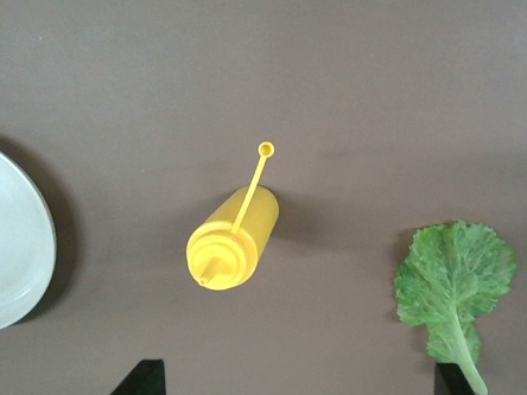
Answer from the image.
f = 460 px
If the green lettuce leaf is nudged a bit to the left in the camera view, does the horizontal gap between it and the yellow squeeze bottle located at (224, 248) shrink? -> Yes
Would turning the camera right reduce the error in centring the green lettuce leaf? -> Yes
